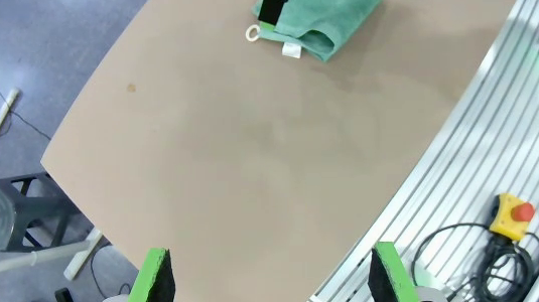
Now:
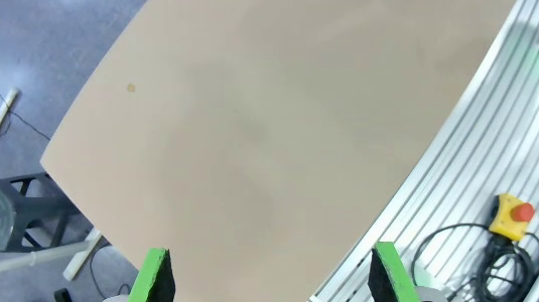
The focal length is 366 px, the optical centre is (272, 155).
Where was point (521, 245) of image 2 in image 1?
[521, 244]
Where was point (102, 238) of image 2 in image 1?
[102, 237]
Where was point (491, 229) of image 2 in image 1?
[491, 228]
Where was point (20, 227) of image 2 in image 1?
[21, 226]
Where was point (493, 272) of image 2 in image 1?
[493, 272]
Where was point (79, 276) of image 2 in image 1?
[79, 275]
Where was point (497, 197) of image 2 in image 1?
[497, 197]
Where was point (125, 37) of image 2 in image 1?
[125, 37]
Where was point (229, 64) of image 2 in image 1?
[229, 64]
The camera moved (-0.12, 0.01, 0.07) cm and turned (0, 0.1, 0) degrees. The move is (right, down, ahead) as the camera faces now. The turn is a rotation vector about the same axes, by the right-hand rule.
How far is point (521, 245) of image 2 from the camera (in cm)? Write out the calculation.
In image 1: (521, 244)
Lens distortion: too large to triangulate
Estimated depth: about 65.4 cm
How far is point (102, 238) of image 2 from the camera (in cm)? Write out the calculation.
In image 1: (102, 237)
Lens distortion: too large to triangulate
Estimated depth: about 158.7 cm
